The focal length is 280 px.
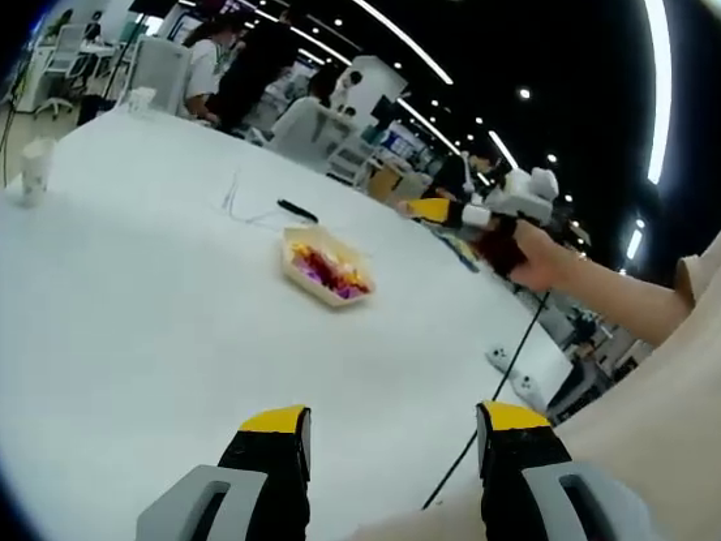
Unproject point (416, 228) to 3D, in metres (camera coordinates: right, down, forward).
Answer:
(0.290, -0.219, 1.412)

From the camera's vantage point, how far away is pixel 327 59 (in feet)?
15.382

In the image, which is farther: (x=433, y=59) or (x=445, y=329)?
(x=433, y=59)

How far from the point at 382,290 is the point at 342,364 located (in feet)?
0.921

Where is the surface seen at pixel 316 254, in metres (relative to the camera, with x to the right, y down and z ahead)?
(-0.080, -0.028, 0.494)

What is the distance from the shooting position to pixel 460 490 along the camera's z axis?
274mm

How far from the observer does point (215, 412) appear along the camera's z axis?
0.217 metres

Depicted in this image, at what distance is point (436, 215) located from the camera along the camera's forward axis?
317 mm

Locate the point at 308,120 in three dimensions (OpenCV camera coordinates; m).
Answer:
(-0.350, -0.944, 1.550)

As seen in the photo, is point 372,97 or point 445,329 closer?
point 445,329

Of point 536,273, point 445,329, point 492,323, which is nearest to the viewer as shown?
point 536,273

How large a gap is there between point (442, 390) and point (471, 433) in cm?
9.8

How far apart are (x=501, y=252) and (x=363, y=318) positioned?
271 mm

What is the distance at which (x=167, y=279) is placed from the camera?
0.298 m

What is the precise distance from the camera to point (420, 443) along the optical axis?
32.3 centimetres

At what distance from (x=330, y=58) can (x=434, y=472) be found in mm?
6615

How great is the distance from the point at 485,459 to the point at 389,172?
4.886 metres

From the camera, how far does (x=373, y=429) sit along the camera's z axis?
0.308m

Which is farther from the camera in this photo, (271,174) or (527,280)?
(271,174)

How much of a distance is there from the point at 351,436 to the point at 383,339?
0.711 feet

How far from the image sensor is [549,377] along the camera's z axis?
2.800 feet

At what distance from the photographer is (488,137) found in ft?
15.257

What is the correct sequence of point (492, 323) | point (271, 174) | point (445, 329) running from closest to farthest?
point (445, 329), point (271, 174), point (492, 323)
